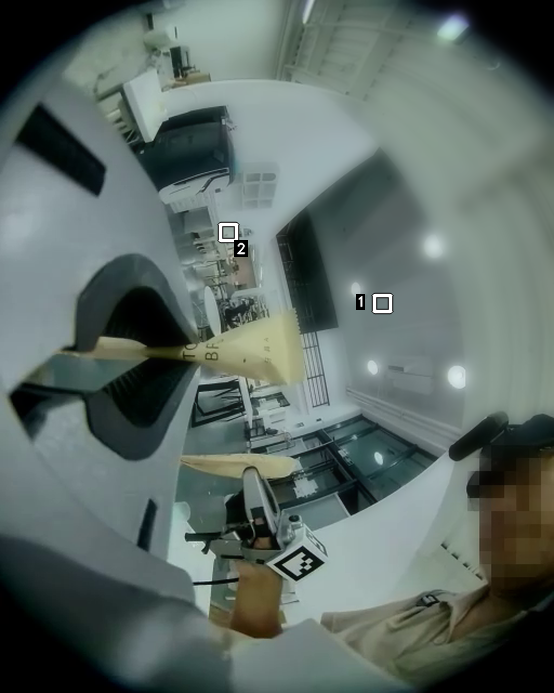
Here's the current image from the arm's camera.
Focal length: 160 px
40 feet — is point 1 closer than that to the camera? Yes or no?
yes
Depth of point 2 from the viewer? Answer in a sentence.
The camera is 12.0 feet from point 2.
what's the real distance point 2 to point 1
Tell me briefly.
About 19.2 feet apart.
